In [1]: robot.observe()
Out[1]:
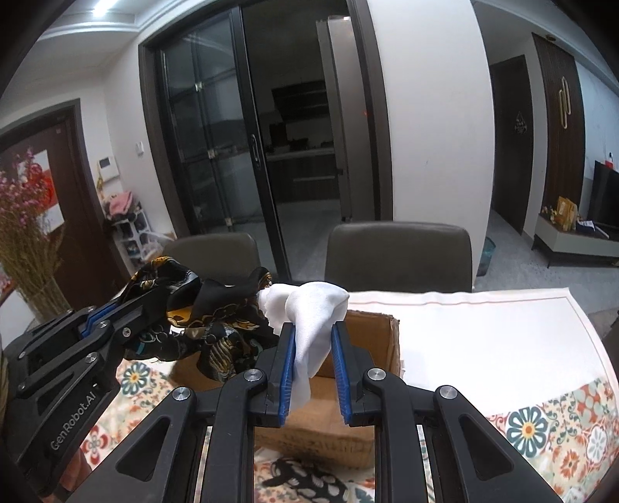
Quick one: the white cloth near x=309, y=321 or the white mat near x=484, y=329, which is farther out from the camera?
The white mat is further.
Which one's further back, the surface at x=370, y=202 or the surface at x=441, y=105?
The surface at x=370, y=202 sits farther back.
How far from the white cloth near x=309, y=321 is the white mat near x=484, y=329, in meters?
Roughly 0.433m.
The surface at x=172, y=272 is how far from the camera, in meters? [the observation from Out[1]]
Looks like 0.132m.
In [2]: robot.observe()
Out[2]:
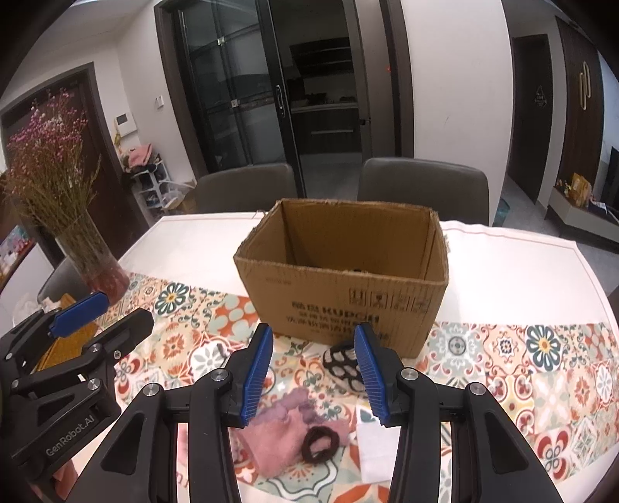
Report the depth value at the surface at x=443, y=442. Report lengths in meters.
Roughly 0.196m from the viewpoint.
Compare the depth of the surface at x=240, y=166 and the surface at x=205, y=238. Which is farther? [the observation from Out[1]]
Farther: the surface at x=240, y=166
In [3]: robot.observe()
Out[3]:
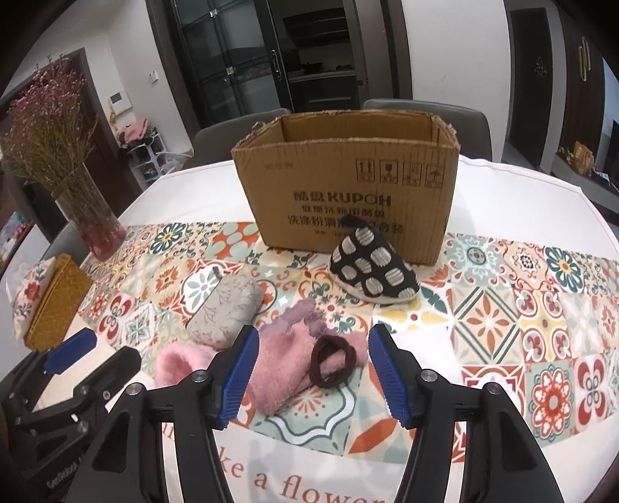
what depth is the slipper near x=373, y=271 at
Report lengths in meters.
Roughly 0.224m from the viewpoint.
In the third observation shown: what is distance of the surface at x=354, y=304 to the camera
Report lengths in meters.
Approximately 0.255m.
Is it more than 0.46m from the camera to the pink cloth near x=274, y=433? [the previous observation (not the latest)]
nope
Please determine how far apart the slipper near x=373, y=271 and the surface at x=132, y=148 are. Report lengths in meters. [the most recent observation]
That's roughly 2.036m.
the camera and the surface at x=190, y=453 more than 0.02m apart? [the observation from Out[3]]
yep
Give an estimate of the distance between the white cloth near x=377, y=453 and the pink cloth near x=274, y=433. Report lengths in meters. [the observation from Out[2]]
Approximately 0.122m.
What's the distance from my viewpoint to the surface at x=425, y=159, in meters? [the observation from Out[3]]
Its depth is about 0.171m.
